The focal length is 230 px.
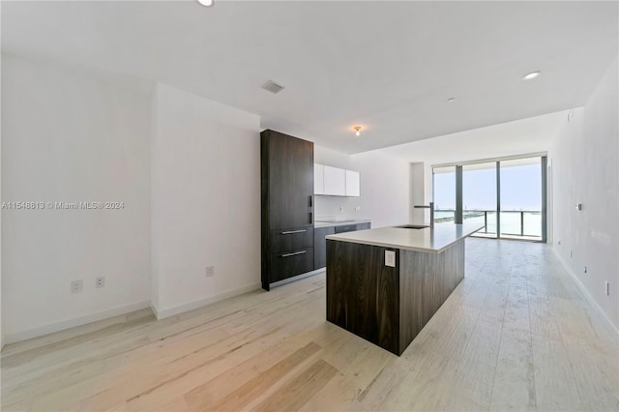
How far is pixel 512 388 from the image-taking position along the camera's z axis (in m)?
1.45

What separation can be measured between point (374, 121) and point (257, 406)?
137 inches

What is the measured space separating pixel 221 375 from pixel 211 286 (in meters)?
1.35

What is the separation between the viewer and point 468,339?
1987 mm

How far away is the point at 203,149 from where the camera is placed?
9.01 feet

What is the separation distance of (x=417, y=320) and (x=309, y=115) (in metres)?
2.73

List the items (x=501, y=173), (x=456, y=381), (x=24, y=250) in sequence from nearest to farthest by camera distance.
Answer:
(x=456, y=381) < (x=24, y=250) < (x=501, y=173)

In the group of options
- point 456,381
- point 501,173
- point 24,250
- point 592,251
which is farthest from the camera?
point 501,173

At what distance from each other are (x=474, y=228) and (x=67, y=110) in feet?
15.4

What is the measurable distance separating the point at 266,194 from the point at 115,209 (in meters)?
1.66

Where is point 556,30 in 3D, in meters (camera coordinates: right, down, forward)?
(1.76, -1.25, 1.63)

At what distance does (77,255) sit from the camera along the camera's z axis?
7.39 ft

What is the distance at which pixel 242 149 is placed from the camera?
3.09 meters

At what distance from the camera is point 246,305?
2.72 m

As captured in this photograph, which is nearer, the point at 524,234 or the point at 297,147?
the point at 297,147

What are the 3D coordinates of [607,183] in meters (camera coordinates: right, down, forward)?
(2.80, -0.21, 2.14)

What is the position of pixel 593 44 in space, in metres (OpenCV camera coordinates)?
(2.23, -1.26, 1.79)

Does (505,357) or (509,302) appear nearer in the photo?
(505,357)

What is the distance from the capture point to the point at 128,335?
2.10m

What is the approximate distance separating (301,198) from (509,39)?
2696 millimetres

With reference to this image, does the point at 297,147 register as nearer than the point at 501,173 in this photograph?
Yes

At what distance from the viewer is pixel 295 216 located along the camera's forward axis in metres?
3.46

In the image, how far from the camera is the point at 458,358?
175cm
